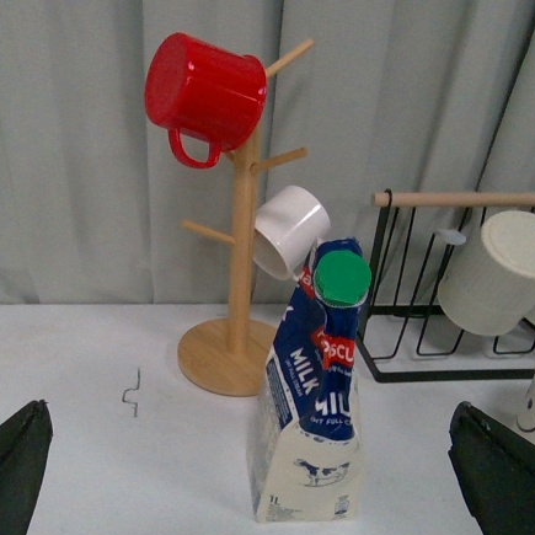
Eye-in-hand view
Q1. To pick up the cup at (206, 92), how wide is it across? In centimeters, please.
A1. 8.9 centimeters.

